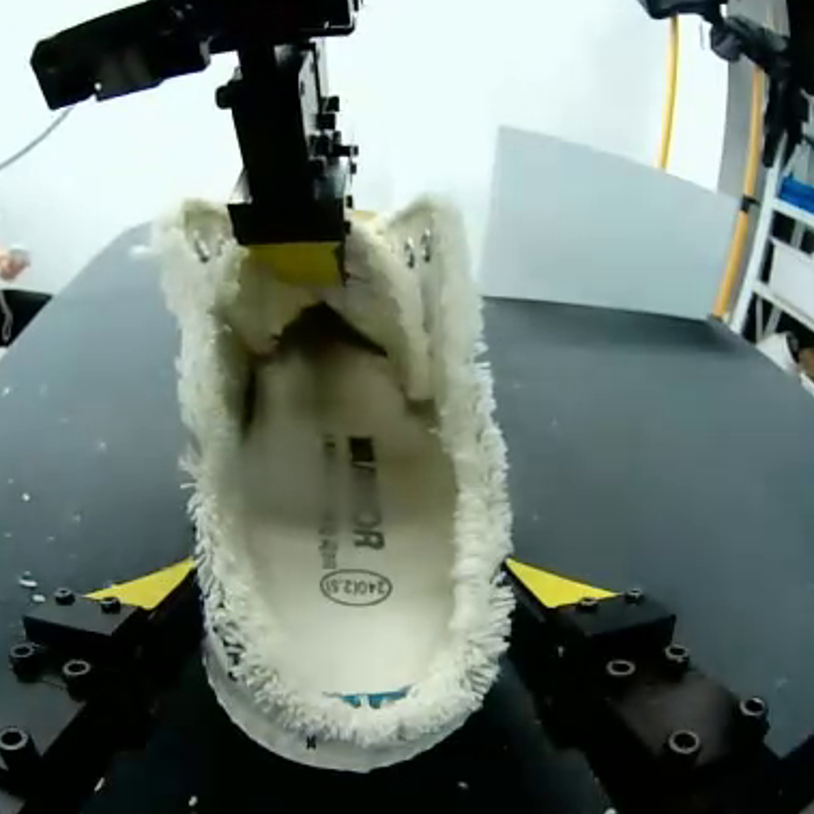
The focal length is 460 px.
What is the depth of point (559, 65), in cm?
124.4
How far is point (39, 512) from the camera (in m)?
0.142
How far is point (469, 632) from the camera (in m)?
0.080
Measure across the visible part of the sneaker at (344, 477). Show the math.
Real span ≈ 7.2 cm
Edge pixels: (192, 497), (503, 457)
Apparent span = √((503 − 192)² + (497 − 457)²) = 314 px
